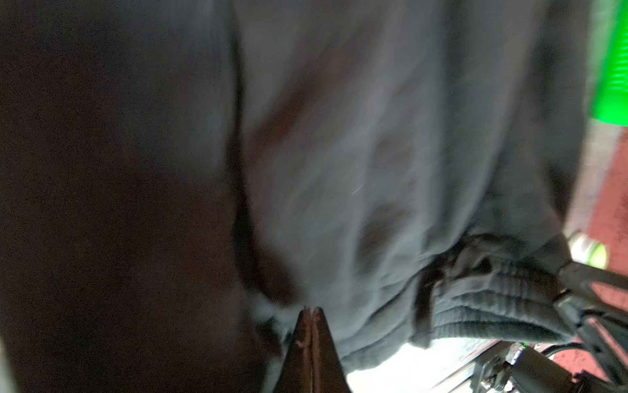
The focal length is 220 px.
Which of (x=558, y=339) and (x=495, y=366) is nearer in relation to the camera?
(x=558, y=339)

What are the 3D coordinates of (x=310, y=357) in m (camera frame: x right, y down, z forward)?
(0.000, 0.048, 0.070)

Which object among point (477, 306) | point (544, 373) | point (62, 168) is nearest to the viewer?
point (62, 168)

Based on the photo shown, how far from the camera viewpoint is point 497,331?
17.3 cm

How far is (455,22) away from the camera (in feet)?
0.305

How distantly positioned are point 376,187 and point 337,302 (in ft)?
0.205

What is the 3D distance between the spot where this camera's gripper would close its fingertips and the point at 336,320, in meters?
0.036

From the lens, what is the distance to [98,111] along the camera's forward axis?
7.4 cm

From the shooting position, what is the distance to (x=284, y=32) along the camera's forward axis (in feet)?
0.249

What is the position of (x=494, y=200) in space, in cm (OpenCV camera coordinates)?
(12.3, 0.3, 14.8)

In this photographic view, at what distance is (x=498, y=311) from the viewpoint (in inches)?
6.36

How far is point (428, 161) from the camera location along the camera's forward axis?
0.110 m

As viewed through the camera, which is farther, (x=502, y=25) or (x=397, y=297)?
(x=397, y=297)

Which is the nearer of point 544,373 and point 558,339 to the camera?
point 558,339

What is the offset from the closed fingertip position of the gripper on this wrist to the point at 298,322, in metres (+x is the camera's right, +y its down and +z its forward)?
(-0.004, -0.006, -0.010)

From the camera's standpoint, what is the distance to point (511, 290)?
6.21 inches

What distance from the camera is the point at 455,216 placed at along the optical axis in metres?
0.130

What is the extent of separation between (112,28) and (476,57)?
0.140m

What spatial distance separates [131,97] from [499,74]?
0.153m

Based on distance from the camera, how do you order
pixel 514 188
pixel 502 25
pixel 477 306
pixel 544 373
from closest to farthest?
pixel 502 25 < pixel 514 188 < pixel 477 306 < pixel 544 373

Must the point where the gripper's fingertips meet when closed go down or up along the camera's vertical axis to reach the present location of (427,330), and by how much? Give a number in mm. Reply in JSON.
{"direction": "down", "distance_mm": 38}

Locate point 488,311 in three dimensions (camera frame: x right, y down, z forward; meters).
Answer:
(0.137, 0.085, 0.171)

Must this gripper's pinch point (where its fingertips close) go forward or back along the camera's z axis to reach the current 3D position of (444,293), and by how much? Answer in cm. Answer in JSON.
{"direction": "forward", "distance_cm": 6.3}

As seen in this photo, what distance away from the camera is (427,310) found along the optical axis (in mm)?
154

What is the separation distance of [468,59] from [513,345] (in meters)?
0.420

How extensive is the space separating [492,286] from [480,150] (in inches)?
4.13
